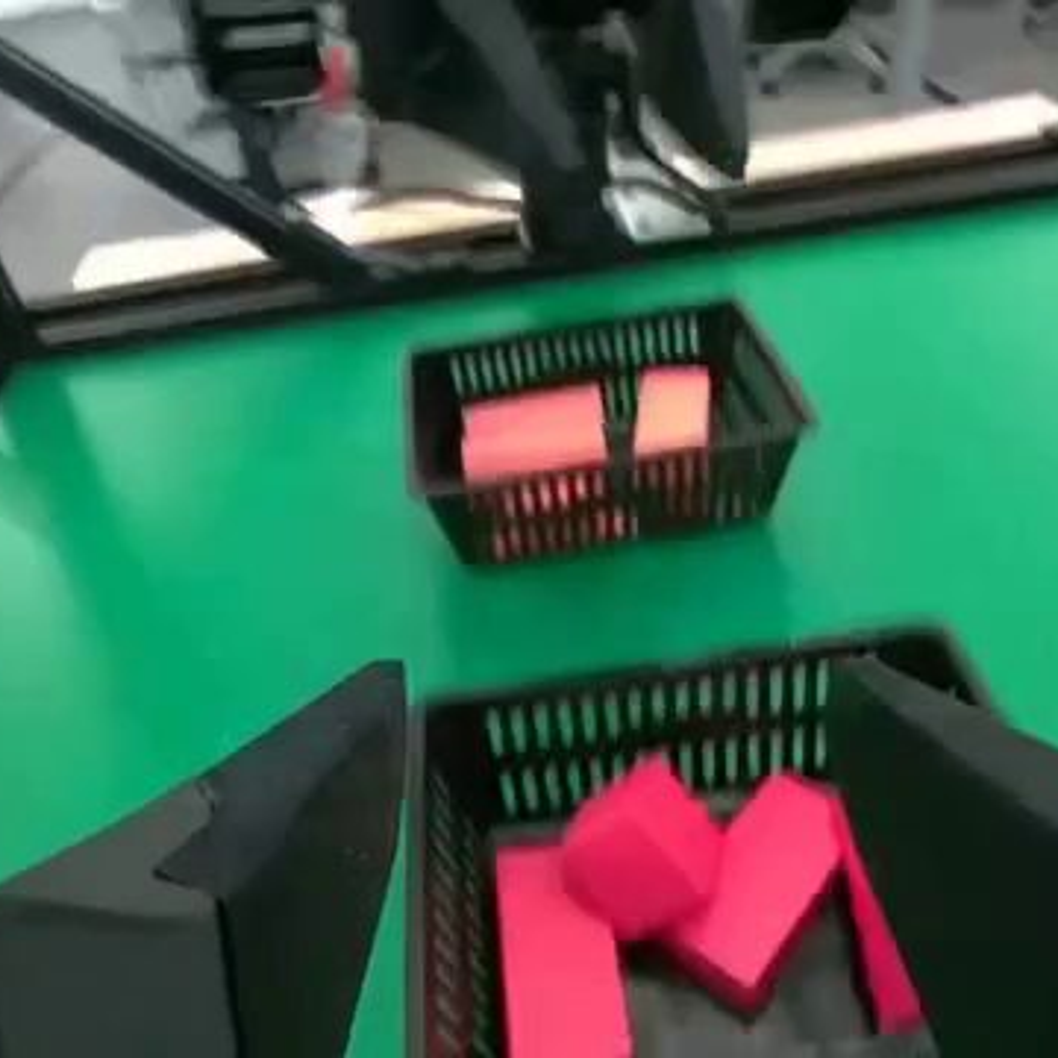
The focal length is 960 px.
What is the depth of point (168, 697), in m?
0.346
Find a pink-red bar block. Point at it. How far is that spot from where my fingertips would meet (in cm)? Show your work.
Where the fingertips would meet: pixel (612, 694), depth ≈ 10.9 cm
Pink-red bar block: pixel (562, 980), depth ≈ 23.3 cm
Ahead = object depth - fingertip depth = 23.3 - 10.9 = 12.4 cm
Right of the fingertips ≈ 0.0 cm
Down from the fingertips ≈ 9.2 cm
Straight-line distance = sqrt(ahead^2 + right^2 + down^2) = sqrt(12.4^2 + 0.0^2 + 9.2^2) = 15.4 cm
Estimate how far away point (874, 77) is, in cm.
303.2
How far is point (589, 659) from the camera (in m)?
0.336
